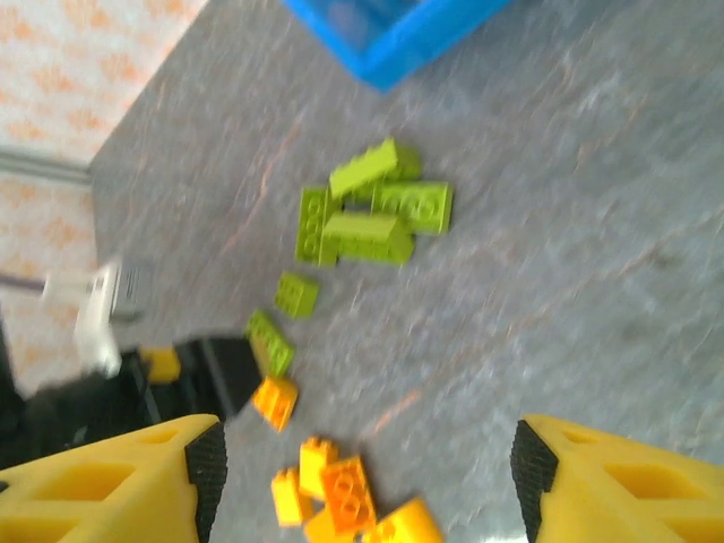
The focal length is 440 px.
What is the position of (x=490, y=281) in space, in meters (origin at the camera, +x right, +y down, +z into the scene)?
(0.081, 0.009, 0.289)

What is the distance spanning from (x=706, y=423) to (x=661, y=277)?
7.3 centimetres

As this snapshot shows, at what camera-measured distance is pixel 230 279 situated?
1.581 feet

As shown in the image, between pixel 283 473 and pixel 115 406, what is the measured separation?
17.7 centimetres

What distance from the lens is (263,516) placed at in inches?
16.89

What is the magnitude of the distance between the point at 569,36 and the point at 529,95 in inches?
1.51

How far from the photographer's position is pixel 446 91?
317 millimetres

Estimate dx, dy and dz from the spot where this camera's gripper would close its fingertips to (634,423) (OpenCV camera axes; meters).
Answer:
(0.142, 0.048, 0.140)

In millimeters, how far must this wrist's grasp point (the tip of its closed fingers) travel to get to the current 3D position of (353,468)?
269

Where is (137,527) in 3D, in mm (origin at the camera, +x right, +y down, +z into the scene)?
(-32, 36, 60)

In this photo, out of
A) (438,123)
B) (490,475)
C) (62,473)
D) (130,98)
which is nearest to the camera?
(62,473)

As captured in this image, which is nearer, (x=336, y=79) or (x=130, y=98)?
(x=336, y=79)

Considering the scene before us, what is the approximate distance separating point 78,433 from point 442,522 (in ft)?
0.783

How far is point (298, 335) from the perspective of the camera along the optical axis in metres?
0.406

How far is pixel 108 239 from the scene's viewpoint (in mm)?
718

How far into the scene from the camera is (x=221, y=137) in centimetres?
50.7

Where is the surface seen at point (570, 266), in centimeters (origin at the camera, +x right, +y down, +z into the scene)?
(11.9, -0.1, 25.7)

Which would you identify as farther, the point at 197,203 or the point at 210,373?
the point at 197,203

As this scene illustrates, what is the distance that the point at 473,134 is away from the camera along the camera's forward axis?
30.1 centimetres

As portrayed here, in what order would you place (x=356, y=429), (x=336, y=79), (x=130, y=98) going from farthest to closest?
(x=130, y=98) → (x=336, y=79) → (x=356, y=429)

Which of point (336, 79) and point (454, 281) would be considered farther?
point (336, 79)

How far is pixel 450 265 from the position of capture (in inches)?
12.14

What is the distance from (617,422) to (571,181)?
0.137 m

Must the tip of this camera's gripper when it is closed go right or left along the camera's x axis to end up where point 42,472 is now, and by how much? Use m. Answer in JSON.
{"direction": "left", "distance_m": 0.049}

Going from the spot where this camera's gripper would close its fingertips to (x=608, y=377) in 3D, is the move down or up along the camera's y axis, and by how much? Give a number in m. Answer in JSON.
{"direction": "down", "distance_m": 0.025}

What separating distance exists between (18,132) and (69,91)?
14.7 cm

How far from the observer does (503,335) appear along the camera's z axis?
28.1cm
